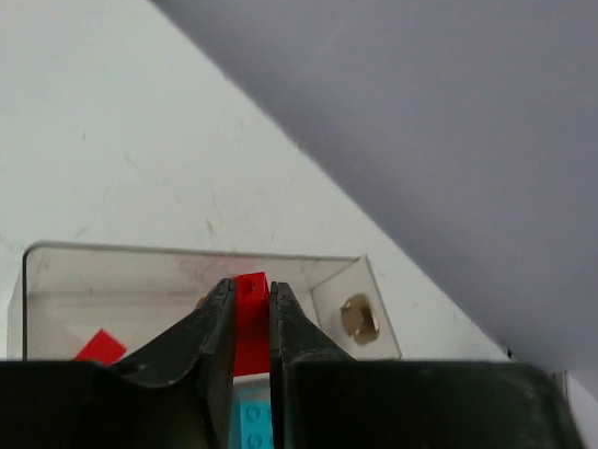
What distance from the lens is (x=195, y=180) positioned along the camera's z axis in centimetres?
35.2

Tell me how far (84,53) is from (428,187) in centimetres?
36.9

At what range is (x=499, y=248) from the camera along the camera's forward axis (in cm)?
50.7

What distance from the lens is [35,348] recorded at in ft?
0.720

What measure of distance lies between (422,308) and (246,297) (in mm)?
347

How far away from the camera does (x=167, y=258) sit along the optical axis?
0.789 feet

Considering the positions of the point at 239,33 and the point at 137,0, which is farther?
the point at 239,33

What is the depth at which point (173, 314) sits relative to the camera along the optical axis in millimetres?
280

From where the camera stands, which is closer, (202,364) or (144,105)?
(202,364)

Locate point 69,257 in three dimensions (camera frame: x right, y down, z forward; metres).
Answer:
(-0.118, 0.017, 0.212)

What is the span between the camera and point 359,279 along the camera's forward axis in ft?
1.080

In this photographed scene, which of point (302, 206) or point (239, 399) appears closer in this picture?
point (239, 399)

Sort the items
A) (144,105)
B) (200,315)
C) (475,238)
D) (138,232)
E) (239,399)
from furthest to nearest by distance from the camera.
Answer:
(475,238)
(144,105)
(138,232)
(239,399)
(200,315)

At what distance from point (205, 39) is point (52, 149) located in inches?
10.75

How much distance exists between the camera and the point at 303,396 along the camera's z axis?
38 millimetres

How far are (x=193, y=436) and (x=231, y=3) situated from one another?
1.596 ft

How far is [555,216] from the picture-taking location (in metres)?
0.466

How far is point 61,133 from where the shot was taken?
296 millimetres

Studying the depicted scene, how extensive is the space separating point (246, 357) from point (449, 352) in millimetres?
361

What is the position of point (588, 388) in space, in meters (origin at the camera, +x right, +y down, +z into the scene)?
(0.377, 0.214, 0.573)

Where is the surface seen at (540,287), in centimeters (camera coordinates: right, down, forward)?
(28.1, 7.4, 51.5)

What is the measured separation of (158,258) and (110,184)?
0.097 metres

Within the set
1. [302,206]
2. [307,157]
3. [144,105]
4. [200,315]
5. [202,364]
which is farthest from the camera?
[307,157]
